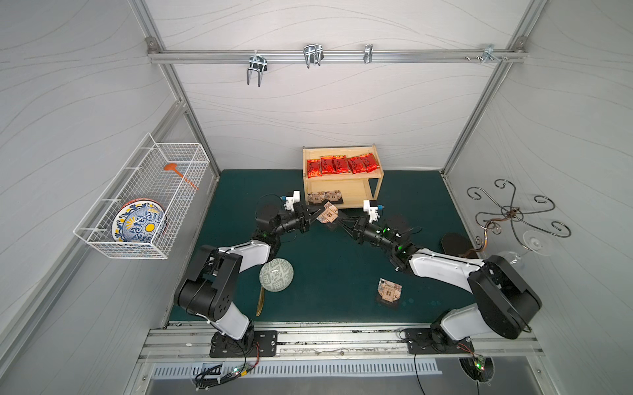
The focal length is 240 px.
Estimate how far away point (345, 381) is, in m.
0.694
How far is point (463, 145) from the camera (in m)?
1.117
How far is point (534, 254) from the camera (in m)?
0.581
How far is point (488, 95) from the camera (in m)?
0.937
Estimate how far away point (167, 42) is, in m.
0.817
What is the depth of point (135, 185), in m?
0.689
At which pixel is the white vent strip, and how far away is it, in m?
(226, 369), 0.710 m
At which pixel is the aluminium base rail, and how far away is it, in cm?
(167, 343), 76.4 cm
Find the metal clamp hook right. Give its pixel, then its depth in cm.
(488, 53), 78.0 cm
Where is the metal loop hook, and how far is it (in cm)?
(315, 51), 77.6 cm
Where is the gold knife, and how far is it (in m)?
(258, 308), 0.818 m
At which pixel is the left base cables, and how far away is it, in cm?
(210, 377), 70.1 cm
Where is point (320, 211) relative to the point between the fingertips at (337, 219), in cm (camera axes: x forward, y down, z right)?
1.6, -2.5, -5.3
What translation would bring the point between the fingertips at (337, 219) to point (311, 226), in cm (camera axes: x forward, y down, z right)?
0.1, 2.4, -8.5
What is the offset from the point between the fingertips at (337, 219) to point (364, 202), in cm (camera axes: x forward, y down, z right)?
1.0, -5.6, 9.3
